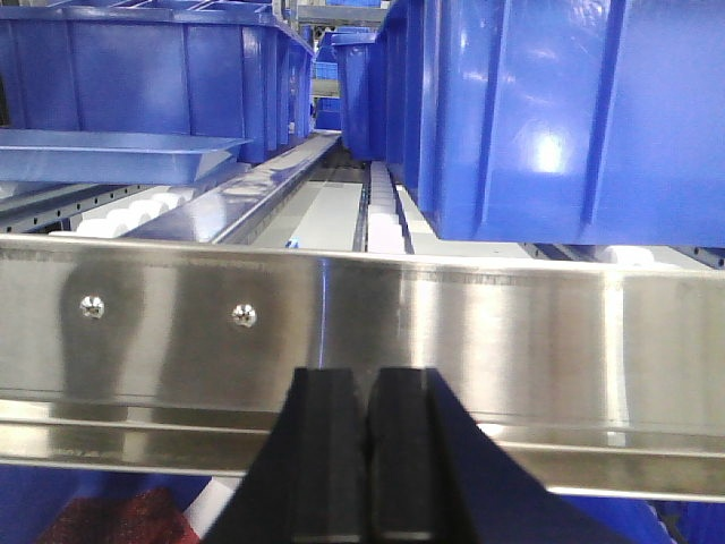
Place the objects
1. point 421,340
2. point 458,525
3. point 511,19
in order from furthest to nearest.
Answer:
point 511,19 → point 421,340 → point 458,525

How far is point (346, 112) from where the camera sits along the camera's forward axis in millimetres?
926

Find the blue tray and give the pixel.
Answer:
[114, 153]

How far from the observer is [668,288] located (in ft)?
0.715

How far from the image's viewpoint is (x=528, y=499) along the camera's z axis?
70 mm

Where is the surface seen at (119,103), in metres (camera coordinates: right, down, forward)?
(-0.285, -0.176, 0.667)

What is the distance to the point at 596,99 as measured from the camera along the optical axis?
1.042 feet

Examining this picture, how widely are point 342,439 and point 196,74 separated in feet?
2.110

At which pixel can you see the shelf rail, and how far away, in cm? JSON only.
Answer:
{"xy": [510, 323], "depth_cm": 21.8}

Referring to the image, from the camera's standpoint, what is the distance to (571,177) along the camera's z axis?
338 millimetres

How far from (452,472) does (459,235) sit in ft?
0.945

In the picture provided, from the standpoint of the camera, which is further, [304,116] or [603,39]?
[304,116]

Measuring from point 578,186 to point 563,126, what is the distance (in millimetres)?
39

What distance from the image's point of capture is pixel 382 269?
0.214 metres

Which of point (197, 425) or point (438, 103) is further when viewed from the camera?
point (438, 103)

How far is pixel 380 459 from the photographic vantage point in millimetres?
85

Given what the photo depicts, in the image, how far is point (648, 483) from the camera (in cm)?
23.1

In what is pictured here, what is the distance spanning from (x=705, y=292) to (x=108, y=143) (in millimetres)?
593

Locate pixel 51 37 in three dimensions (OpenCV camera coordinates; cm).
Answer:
(-35.3, -24.6, 64.6)
